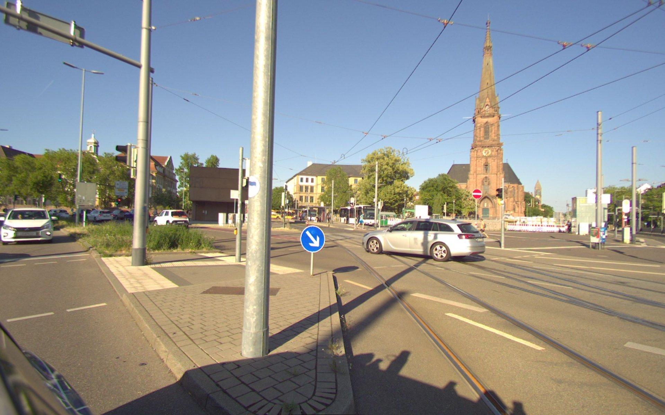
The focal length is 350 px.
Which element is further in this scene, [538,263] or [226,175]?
[226,175]

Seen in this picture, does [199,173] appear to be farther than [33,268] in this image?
Yes

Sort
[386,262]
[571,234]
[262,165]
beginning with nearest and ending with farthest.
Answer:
[262,165]
[386,262]
[571,234]

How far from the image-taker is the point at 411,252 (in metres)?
12.6

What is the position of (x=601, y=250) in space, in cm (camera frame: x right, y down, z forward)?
(1530, 240, 1931)

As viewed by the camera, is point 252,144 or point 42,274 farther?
point 42,274

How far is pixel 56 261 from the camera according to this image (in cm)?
997

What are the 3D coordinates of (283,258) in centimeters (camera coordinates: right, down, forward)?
(-153, 179, 1209)

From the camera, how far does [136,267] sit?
8.96 metres

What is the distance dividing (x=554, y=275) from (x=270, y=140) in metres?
9.69

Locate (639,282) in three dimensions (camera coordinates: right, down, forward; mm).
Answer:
(7877, 1863, 8707)

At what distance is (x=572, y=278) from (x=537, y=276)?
0.81 metres

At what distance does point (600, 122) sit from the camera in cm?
1959

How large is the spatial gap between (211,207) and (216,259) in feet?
142

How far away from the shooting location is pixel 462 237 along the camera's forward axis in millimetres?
11422

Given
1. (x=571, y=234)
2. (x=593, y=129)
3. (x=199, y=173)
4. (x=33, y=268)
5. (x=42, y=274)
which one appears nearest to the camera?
(x=42, y=274)

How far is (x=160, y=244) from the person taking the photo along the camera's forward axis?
13.0 meters

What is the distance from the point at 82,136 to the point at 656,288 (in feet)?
110

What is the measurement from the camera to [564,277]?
9453mm

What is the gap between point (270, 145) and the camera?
130 inches

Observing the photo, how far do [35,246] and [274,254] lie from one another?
31.5 feet

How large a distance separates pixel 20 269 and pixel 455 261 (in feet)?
40.2

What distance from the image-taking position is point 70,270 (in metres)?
8.58
